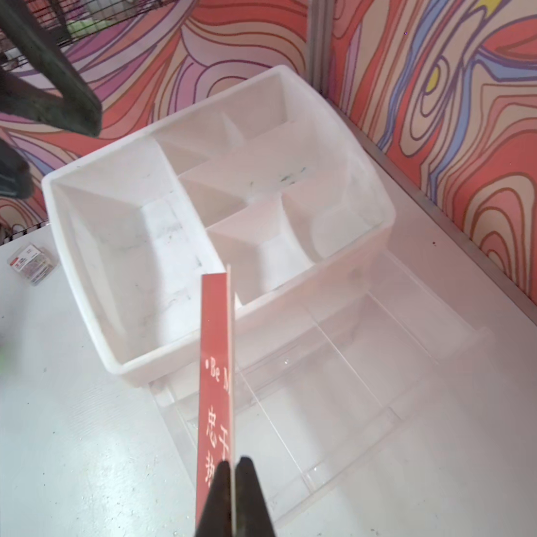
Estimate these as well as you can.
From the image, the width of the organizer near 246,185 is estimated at 0.241 m.
